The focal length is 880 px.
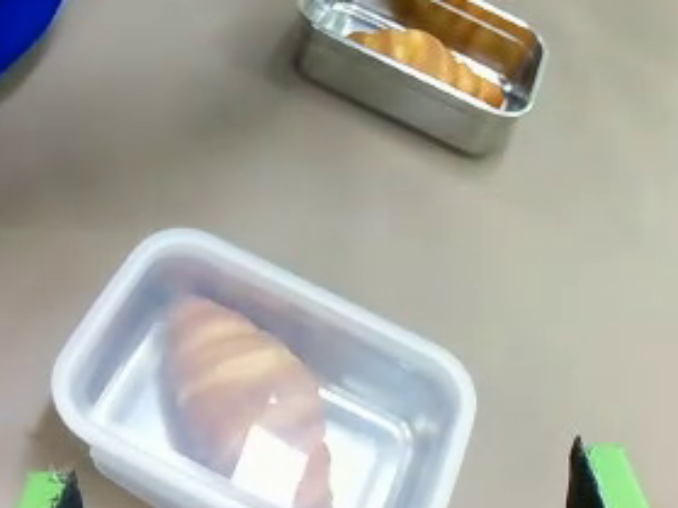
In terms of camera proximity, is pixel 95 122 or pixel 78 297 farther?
pixel 95 122

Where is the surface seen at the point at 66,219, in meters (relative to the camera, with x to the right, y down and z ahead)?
(-0.163, -0.020, 0.512)

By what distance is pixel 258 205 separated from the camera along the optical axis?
563 millimetres

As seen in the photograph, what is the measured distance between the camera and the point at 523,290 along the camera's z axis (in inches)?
23.05

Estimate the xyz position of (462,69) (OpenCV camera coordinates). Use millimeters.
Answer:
(96, -142, 666)

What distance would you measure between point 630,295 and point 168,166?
1.100ft

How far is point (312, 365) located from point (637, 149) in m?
0.389

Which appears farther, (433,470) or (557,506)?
(557,506)

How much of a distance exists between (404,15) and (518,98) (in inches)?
4.74

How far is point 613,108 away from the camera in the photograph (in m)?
0.746

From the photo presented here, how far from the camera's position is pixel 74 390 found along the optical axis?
1.305 feet

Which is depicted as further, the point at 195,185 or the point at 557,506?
the point at 195,185

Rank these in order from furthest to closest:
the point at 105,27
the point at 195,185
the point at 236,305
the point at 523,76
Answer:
the point at 523,76
the point at 105,27
the point at 195,185
the point at 236,305

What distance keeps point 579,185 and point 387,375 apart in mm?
281

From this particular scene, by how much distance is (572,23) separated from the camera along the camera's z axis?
814 millimetres

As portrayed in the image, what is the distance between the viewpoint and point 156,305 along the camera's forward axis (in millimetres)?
477

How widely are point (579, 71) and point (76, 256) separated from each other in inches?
19.06

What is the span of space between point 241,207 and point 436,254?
0.432 feet

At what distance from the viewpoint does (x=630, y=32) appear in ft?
2.747

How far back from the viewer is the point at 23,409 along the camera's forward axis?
432 mm

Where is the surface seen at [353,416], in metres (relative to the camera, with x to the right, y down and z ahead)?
(0.008, 0.091, 0.489)

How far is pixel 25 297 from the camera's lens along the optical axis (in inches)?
18.61

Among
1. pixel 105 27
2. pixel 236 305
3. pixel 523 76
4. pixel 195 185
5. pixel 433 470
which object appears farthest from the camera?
pixel 523 76
